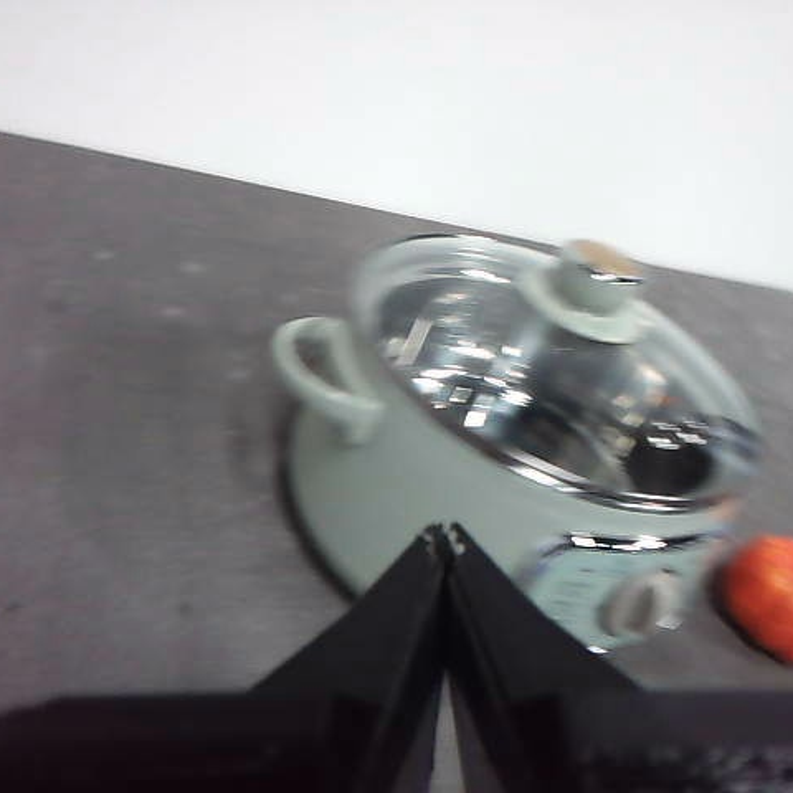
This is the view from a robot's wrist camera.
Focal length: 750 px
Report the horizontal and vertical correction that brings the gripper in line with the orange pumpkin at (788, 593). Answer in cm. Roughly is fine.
Right: 21 centimeters, down: 20 centimeters
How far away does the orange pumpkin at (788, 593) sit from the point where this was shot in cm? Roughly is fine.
46 centimeters
